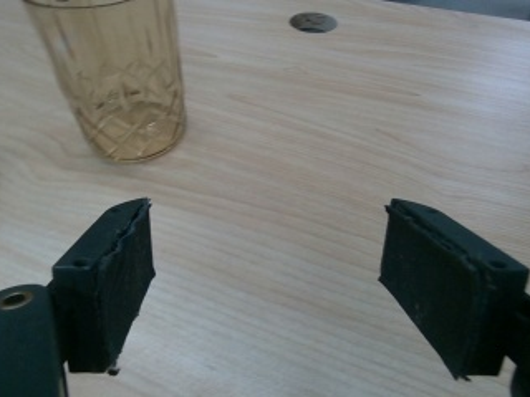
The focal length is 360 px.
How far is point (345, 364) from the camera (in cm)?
15.5
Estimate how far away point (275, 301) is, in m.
0.175
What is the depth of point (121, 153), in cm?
23.3
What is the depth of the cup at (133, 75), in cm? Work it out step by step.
Real size ≈ 7.1 cm
Edges: (58, 83), (180, 70)
Apparent size = √((180 - 58)² + (83 - 70)²) = 123 px
Distance from the camera = focal length × real size / apparent size = 360 × 7.1 / 123 = 20.8 cm
